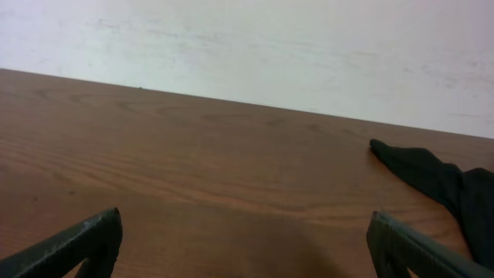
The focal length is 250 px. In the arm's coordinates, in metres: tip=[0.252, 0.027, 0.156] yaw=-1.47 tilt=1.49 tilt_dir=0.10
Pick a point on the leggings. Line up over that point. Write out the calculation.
Leggings: pixel (440, 181)
Where the gripper would land: below the picture
Gap right in the picture: about 0.312 m
Gap up in the picture: about 0.240 m
Picture right, in the arm's axes = (cos(yaw), sin(yaw)) = (cos(-1.47), sin(-1.47)) = (0.101, -0.995)
Picture up, in the arm's axes = (-sin(yaw), cos(yaw)) = (0.995, 0.101)
Move = gap right * picture right + gap up * picture up = 0.312 * (0.101, -0.995) + 0.240 * (0.995, 0.101) = (0.270, -0.286) m
Target = tip + move = (0.252, 0.027) + (0.270, -0.286) = (0.522, -0.259) m
Distance to move = sqrt(0.270^2 + (-0.286)^2) = 0.393 m
Lined up to begin with (within 0.02 m)? 0.393 >= 0.02, so no
